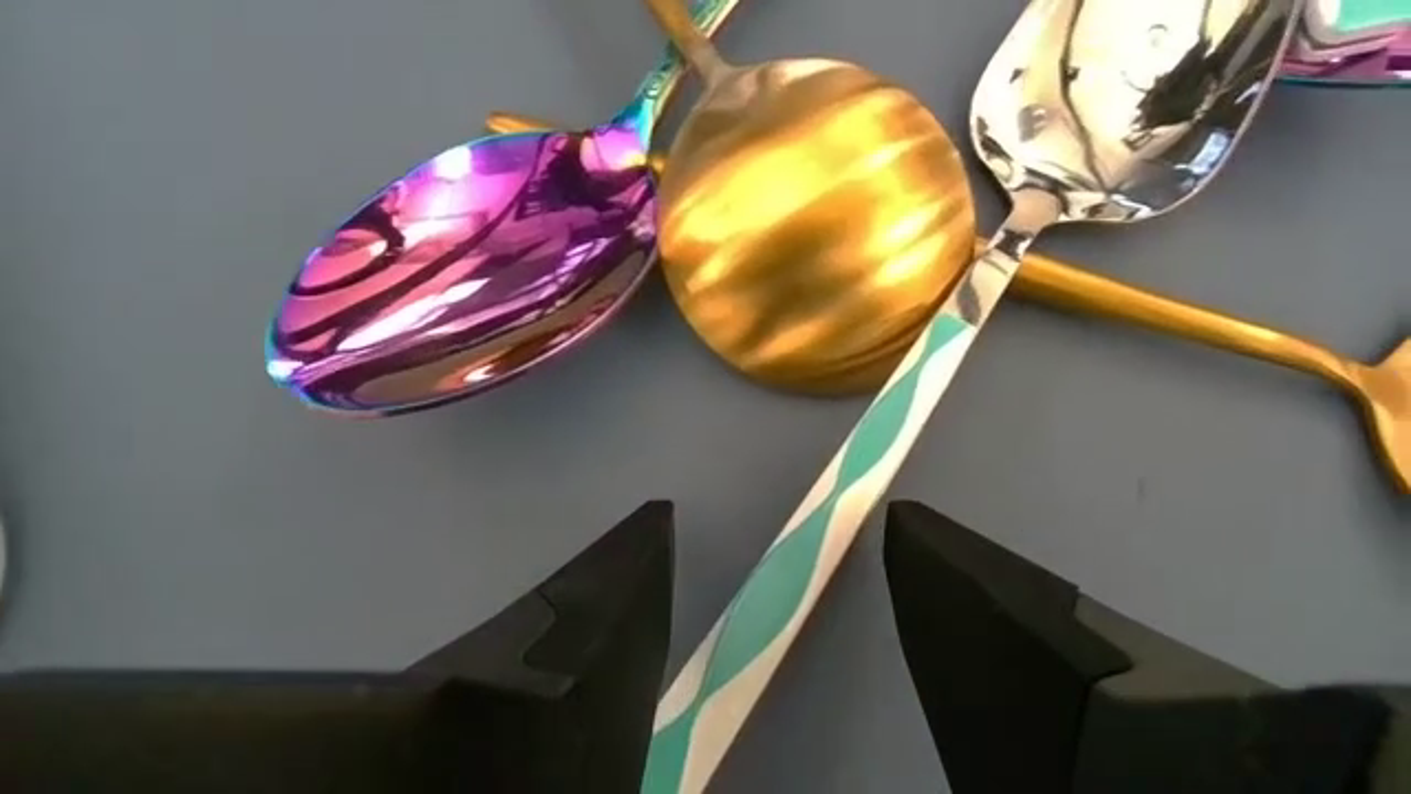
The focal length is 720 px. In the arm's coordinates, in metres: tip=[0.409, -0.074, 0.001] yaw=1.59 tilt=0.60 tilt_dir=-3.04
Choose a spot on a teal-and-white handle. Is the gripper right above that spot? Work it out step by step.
Teal-and-white handle: pixel (717, 687)
Where the gripper would land: (777, 528)
Gap right in the image ≈ -0.008 m
Gap up in the image ≈ -0.021 m
Image right, in the arm's axes = (cos(yaw), sin(yaw)) = (cos(1.59), sin(1.59)) = (-0.019, 1.000)
Image up, in the arm's axes = (-sin(yaw), cos(yaw)) = (-1.000, -0.019)
Move = gap right × image right + gap up × image up = -0.008 × (-0.019, 1.000) + (-0.021) × (-1.000, -0.019) = (0.021, -0.008) m
Goal = tip + move = (0.409, -0.074) + (0.021, -0.008) = (0.430, -0.082) m
Distance to move = √(0.021² + (-0.008)²) = 0.022 m
Lined up (within 0.02 m)? 0.022 ≥ 0.02, so no
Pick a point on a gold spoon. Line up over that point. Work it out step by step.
Gold spoon: pixel (1050, 283)
Where the gripper would land: (777, 528)
Gap right in the image ≈ 0.046 m
Gap up in the image ≈ 0.039 m
Image right, in the arm's axes = (cos(yaw), sin(yaw)) = (cos(1.59), sin(1.59)) = (-0.019, 1.000)
Image up, in the arm's axes = (-sin(yaw), cos(yaw)) = (-1.000, -0.019)
Move = gap right × image right + gap up × image up = 0.046 × (-0.019, 1.000) + 0.039 × (-1.000, -0.019) = (-0.040, 0.045) m
Goal = tip + move = (0.409, -0.074) + (-0.040, 0.045) = (0.369, -0.029) m
Distance to move = √((-0.040)² + 0.045²) = 0.060 m
Lined up already (within 0.02 m)? 0.060 ≥ 0.02, so no
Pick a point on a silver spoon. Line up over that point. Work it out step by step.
Silver spoon: pixel (1125, 84)
Where the gripper would land: (777, 528)
Gap right in the image ≈ 0.057 m
Gap up in the image ≈ 0.069 m
Image right, in the arm's axes = (cos(yaw), sin(yaw)) = (cos(1.59), sin(1.59)) = (-0.019, 1.000)
Image up, in the arm's axes = (-sin(yaw), cos(yaw)) = (-1.000, -0.019)
Move = gap right × image right + gap up × image up = 0.057 × (-0.019, 1.000) + 0.069 × (-1.000, -0.019) = (-0.070, 0.056) m
Goal = tip + move = (0.409, -0.074) + (-0.070, 0.056) = (0.339, -0.018) m
Distance to move = √((-0.070)² + 0.056²) = 0.090 m
Lined up already (within 0.02 m)? 0.090 ≥ 0.02, so no
